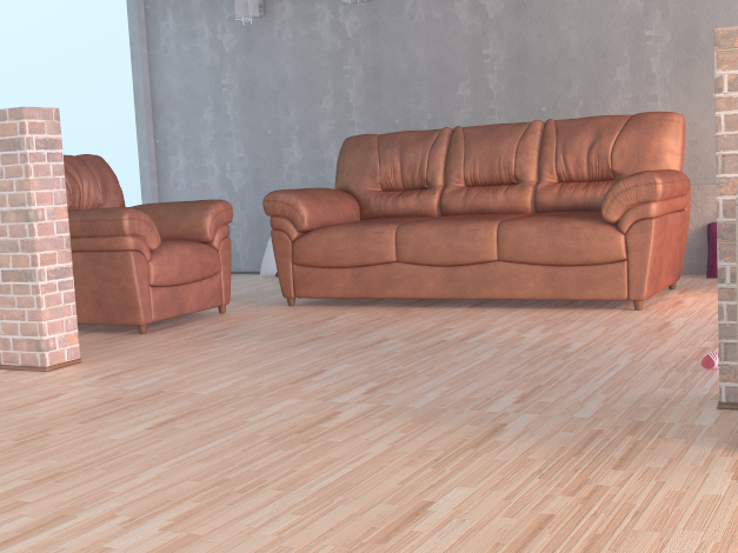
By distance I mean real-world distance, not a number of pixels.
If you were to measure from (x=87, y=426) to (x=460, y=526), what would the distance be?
4.84ft

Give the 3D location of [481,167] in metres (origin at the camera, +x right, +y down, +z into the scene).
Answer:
(0.64, -0.62, 5.99)

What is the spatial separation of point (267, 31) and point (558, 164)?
2.88 metres

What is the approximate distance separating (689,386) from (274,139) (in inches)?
196

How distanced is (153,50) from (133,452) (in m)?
5.93

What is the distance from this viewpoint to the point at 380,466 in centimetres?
257

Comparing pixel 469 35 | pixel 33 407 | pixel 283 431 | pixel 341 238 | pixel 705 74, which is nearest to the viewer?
pixel 283 431

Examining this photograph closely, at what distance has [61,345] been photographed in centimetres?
423

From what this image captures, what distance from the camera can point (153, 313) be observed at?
5102 mm

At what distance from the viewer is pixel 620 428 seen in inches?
111

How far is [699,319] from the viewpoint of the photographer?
183 inches

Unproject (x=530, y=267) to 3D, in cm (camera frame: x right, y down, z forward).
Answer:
(79, -4, 520)

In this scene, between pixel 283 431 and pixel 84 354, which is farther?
pixel 84 354

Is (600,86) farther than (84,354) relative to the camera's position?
Yes

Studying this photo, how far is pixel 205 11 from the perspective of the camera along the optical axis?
7.93 metres

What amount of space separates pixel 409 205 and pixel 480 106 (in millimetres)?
1311

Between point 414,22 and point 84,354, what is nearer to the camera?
point 84,354

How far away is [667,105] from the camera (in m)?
6.51

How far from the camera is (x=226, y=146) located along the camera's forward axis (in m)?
7.99

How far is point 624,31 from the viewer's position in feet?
21.6

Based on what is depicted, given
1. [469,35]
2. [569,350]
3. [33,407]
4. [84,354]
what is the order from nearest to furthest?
[33,407] < [569,350] < [84,354] < [469,35]

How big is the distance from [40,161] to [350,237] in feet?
6.33

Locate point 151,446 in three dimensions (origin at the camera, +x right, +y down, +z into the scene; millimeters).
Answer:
(-606, 473, 2874)
